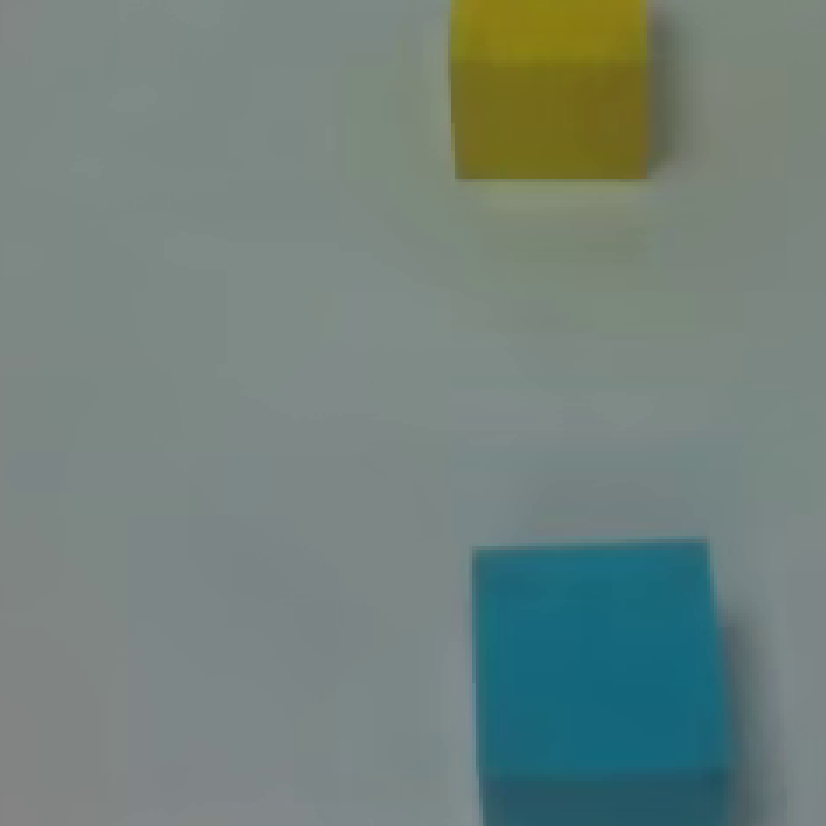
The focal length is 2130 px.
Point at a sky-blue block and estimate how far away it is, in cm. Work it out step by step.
Position in the image: (603, 708)
Edges: (476, 707), (724, 695)
Span in pixels = √((724 − 476)² + (707 − 695)²) = 248 px
Actual span ≈ 4.0 cm
Depth = focal length × actual span / span in pixels = 2130 × 4.0 / 248 = 34.4 cm
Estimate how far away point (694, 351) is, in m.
0.426
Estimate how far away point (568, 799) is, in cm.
34.2
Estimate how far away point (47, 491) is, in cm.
41.2
